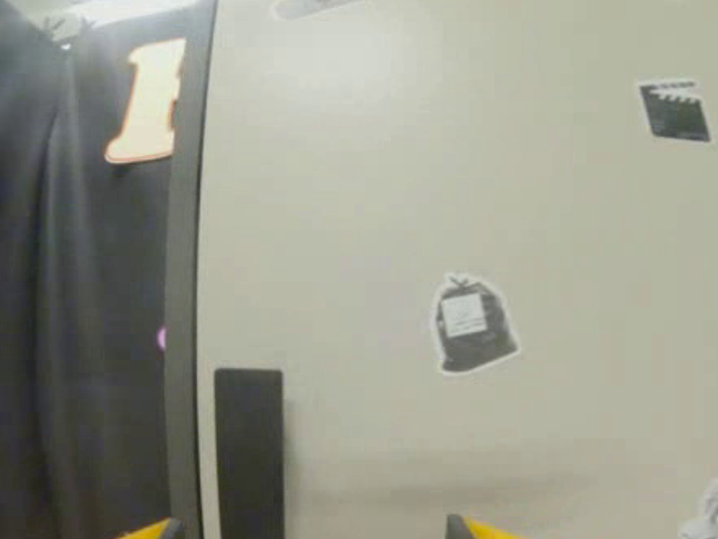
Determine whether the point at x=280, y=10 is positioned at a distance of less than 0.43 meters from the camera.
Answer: Yes
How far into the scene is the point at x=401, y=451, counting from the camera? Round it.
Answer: About 0.24 meters
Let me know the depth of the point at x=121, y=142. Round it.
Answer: About 0.88 meters
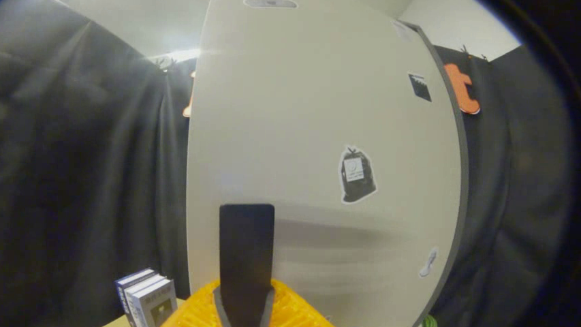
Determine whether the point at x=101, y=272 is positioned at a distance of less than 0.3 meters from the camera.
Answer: No
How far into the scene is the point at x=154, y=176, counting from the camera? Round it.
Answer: About 0.93 meters
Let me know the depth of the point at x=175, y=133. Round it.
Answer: About 0.92 meters
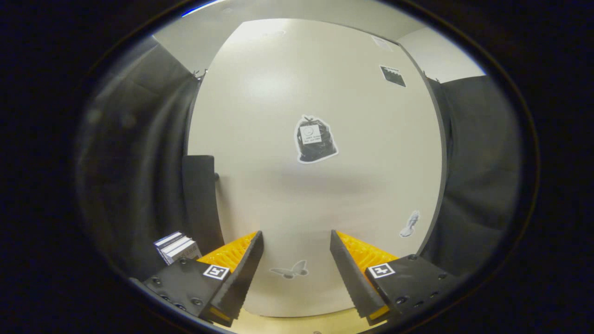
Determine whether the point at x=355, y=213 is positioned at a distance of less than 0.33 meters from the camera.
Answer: Yes
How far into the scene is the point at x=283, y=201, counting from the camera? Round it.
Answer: About 0.16 meters
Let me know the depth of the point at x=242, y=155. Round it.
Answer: About 0.15 meters
